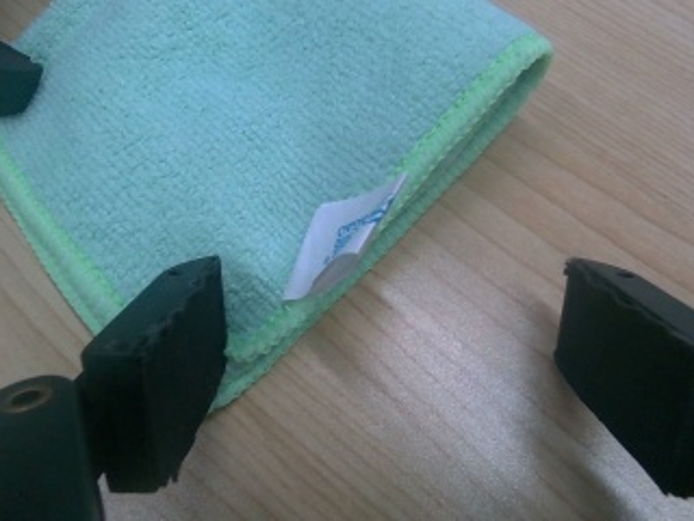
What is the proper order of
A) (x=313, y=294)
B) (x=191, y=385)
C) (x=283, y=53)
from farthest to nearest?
1. (x=283, y=53)
2. (x=313, y=294)
3. (x=191, y=385)

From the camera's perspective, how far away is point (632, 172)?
0.122 m

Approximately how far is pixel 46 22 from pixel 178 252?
0.092 m

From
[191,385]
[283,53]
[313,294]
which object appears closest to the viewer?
[191,385]

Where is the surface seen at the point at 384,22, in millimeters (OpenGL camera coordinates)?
(9, 57, -113)

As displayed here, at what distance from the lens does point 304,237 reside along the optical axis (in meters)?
0.094

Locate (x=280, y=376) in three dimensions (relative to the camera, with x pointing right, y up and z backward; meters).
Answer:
(-0.015, -0.026, -0.105)

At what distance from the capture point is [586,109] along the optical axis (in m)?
0.132

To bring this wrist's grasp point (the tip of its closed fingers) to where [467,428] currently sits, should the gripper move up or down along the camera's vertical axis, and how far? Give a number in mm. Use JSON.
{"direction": "down", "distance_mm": 29}

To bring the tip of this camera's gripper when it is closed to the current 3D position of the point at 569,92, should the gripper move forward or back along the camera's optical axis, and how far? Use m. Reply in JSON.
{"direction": "forward", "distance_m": 0.024}

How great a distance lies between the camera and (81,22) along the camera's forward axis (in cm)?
13.3

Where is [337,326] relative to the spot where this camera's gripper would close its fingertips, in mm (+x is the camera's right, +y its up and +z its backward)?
(-12, -9, 3)

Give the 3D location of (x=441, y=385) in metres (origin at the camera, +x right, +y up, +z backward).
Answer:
(0.021, -0.027, -0.102)

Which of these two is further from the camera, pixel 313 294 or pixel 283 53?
pixel 283 53

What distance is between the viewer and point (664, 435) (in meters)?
0.065

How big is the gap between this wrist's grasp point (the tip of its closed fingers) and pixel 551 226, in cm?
4.4

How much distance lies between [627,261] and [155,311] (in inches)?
4.12

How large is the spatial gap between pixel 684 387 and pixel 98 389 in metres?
0.077

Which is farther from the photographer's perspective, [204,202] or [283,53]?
[283,53]

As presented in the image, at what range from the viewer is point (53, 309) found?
4.51 inches

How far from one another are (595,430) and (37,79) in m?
0.164

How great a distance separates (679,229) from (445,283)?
60 millimetres

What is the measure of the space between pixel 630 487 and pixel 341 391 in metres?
0.060

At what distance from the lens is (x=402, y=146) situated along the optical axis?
0.106 m

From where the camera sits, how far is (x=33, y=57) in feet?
0.440

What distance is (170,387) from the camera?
2.70 inches

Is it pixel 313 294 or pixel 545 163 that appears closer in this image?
pixel 313 294
